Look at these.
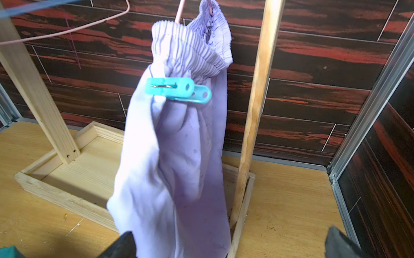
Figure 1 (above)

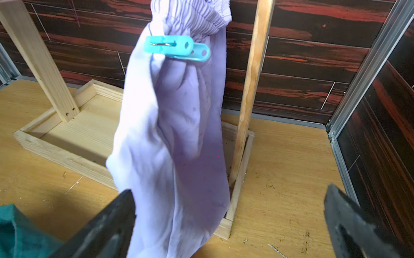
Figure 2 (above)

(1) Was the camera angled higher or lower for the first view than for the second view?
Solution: Higher.
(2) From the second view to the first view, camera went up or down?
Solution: Up.
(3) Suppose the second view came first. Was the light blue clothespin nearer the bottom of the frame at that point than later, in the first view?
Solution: No.
